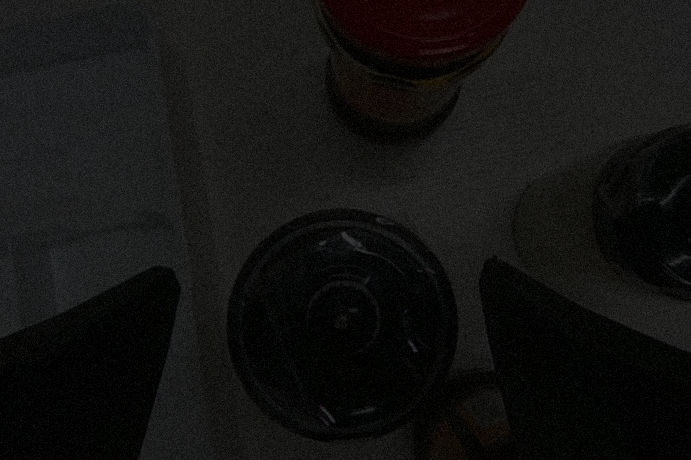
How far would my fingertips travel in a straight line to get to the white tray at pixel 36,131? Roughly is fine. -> 215 mm
